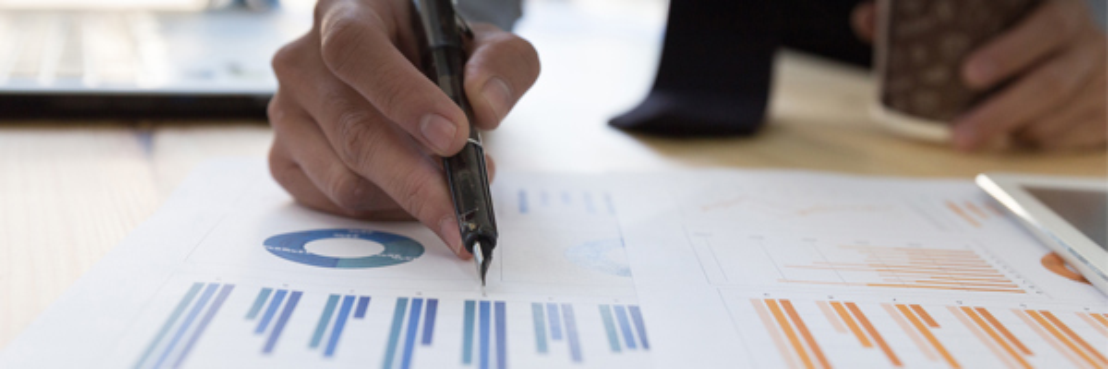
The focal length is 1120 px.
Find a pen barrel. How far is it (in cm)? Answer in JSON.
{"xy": [466, 159], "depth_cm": 41.2}
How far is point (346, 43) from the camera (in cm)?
42.6
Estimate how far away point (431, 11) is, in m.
0.454
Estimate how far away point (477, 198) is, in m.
0.400
